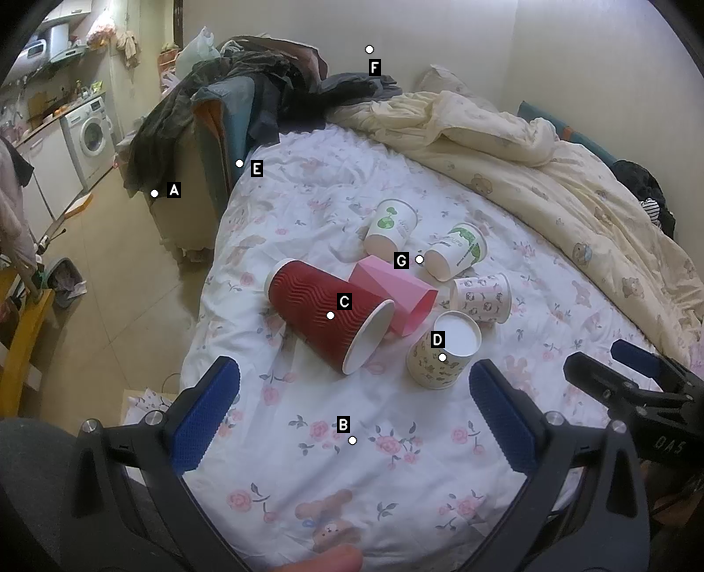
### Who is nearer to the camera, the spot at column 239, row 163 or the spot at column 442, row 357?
spot at column 442, row 357

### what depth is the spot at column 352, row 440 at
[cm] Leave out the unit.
22.4

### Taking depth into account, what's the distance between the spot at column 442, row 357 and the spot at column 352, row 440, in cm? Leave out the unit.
11.7

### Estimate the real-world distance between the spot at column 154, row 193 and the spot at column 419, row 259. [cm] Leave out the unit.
79.9

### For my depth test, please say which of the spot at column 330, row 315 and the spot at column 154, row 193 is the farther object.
spot at column 154, row 193

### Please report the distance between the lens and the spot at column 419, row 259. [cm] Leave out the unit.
41.3

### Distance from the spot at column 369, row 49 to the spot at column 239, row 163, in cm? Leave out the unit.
132.1

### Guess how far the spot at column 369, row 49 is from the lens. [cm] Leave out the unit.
114.8

